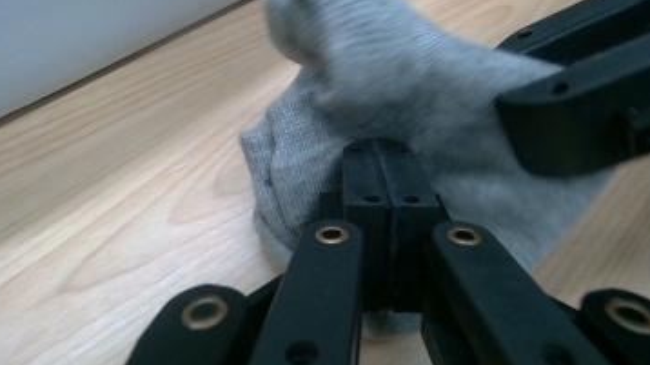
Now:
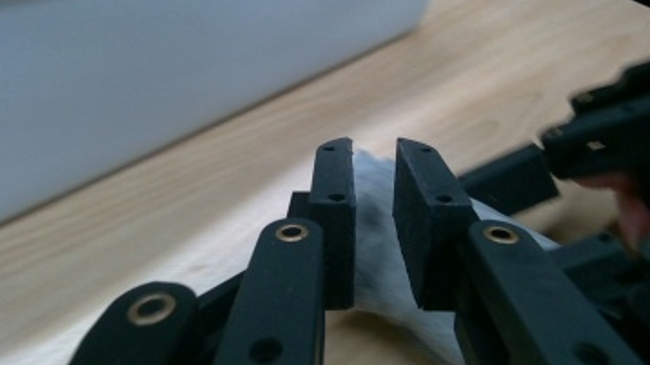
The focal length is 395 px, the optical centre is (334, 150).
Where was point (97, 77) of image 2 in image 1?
out of view
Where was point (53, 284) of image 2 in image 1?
[27, 191]
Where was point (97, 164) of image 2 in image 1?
[62, 70]
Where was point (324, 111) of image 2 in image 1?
hidden
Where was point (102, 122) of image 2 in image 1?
[54, 19]
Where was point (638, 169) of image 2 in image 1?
moved
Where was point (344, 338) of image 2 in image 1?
hidden
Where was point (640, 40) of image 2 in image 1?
out of view
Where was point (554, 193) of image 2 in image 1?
moved
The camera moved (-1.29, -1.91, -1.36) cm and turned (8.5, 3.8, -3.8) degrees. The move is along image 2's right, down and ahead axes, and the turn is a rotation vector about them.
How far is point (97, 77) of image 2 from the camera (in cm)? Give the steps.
Same point in image 1: out of view, so can't triangulate
Depth ≈ 12.1 cm
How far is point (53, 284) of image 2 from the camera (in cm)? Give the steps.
Same point in image 1: (27, 191)
Lens distortion: small
Without the rotation = (27, 191) rotated by (-8.5, -3.8, 3.8) degrees = (-30, 232)
Disparity in x = -30 − 53 = -83 px
Pixels from centre = -30 − 334 = -364 px
Depth = (focal length × move right − pixels from centre × move ahead) / disparity = (395 × (-1.29) − (-364) × (-1.36)) / (-83) = (-509.55 − 495.04) / (-83) = -1004.59 / (-83) = 12.1 cm
